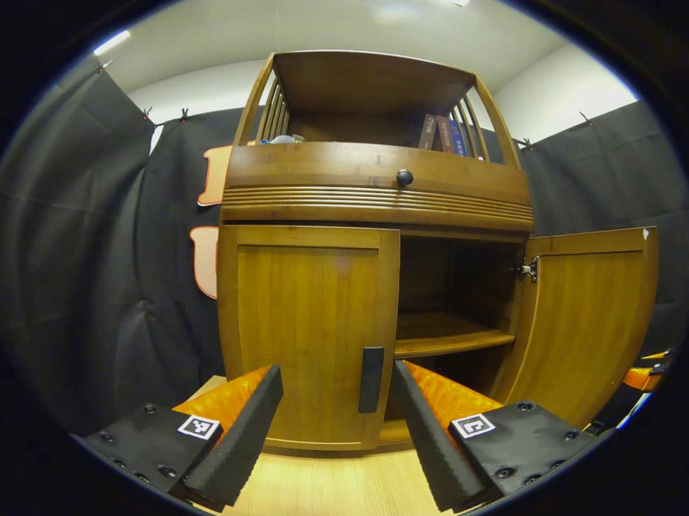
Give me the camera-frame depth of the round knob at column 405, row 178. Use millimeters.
229mm
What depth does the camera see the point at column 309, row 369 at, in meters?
0.241m
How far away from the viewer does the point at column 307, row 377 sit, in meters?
0.241m
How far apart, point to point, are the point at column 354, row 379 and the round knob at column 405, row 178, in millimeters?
257mm
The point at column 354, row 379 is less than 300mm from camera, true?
yep
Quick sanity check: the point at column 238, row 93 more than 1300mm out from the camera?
nope
